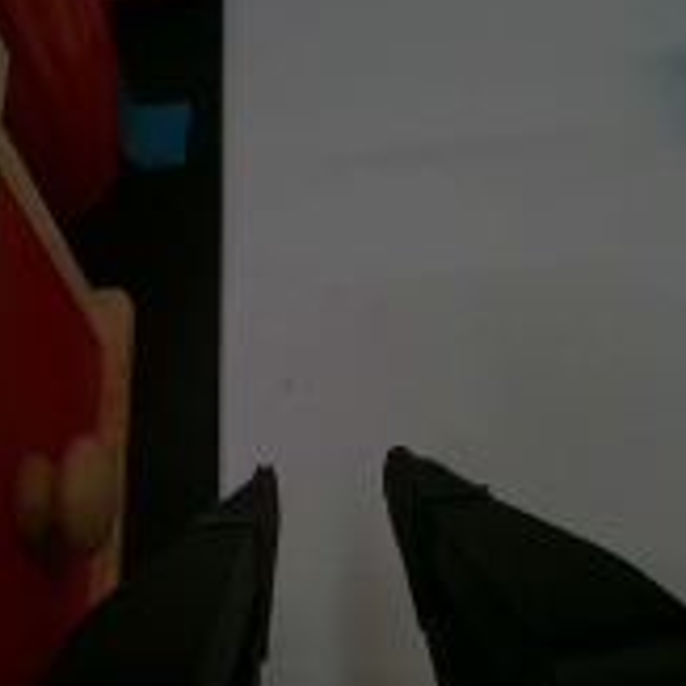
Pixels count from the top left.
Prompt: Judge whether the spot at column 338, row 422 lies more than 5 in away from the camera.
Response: Yes

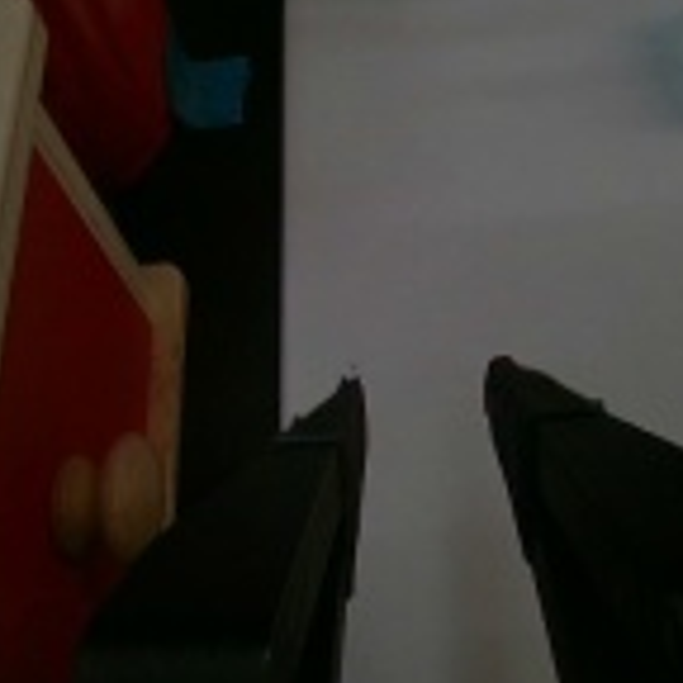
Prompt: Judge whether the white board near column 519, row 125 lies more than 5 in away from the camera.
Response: Yes

